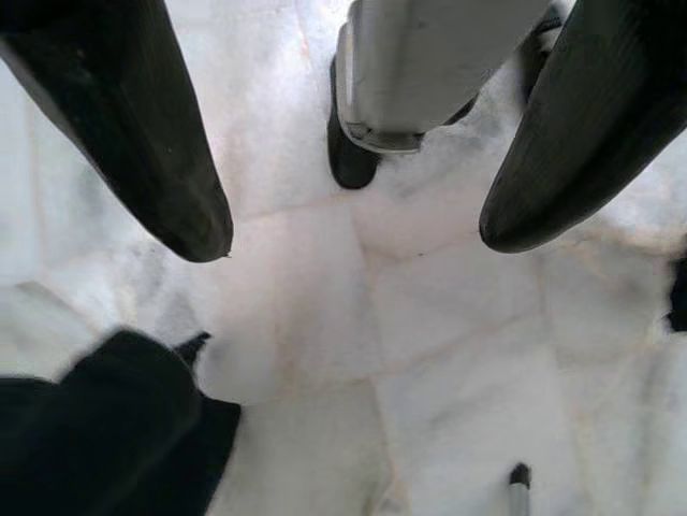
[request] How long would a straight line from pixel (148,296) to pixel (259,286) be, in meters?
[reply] They're about 0.155 m apart.
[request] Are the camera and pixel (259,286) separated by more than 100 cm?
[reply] No
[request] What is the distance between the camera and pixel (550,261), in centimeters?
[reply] 65.6 cm.
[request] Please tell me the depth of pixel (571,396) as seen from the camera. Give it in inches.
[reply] It's 26.3 in away.
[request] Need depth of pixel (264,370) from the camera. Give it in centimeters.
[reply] 62.1 cm.
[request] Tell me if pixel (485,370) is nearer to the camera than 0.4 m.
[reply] No
